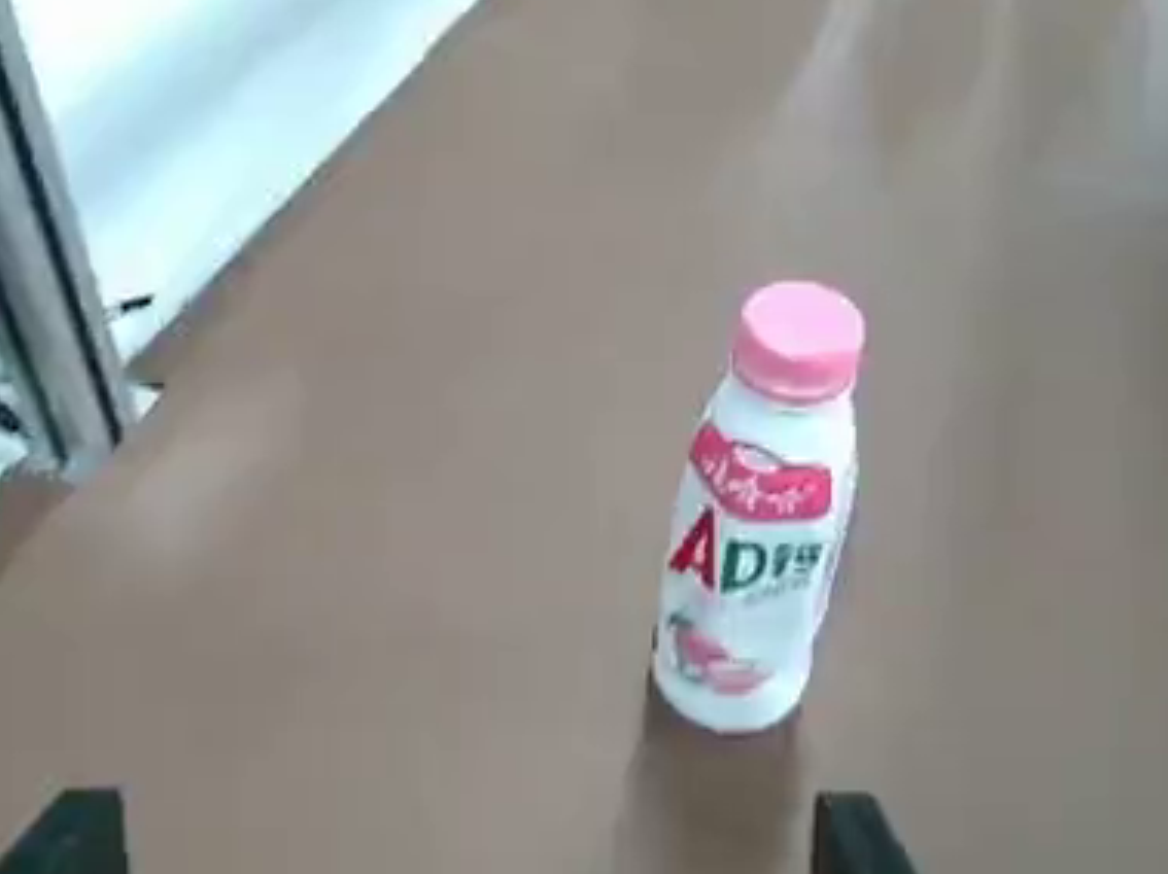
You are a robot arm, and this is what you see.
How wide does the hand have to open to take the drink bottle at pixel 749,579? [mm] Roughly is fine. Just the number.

61

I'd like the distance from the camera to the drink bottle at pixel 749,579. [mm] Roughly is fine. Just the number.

427

